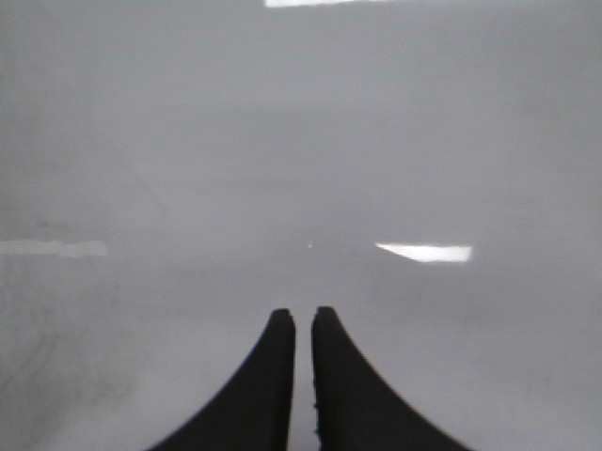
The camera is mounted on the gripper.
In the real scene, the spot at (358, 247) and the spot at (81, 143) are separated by 15 cm, point to point.
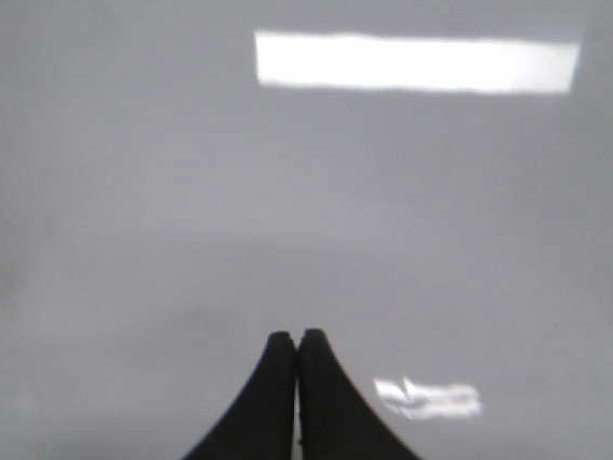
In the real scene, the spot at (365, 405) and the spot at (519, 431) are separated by 14 cm, point to point.
